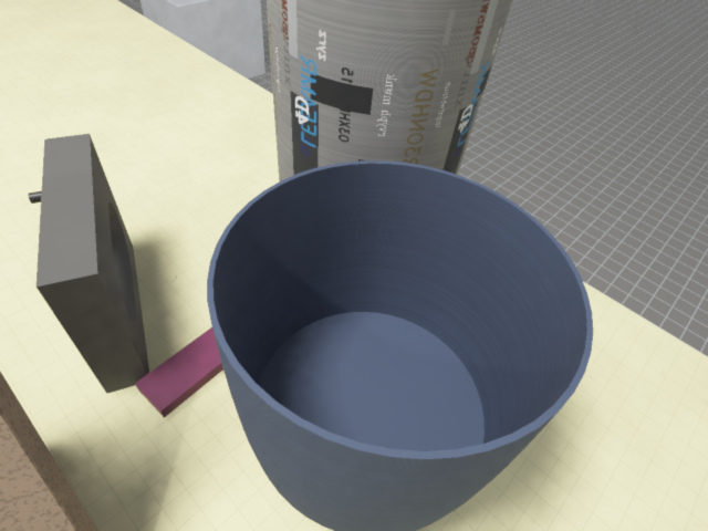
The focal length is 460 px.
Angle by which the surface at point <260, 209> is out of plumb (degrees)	0°
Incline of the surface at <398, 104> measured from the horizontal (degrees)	89°
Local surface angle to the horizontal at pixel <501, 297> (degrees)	88°
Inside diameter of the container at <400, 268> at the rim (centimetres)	13.3 cm
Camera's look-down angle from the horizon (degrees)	47°
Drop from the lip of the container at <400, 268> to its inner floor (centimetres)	10.7 cm
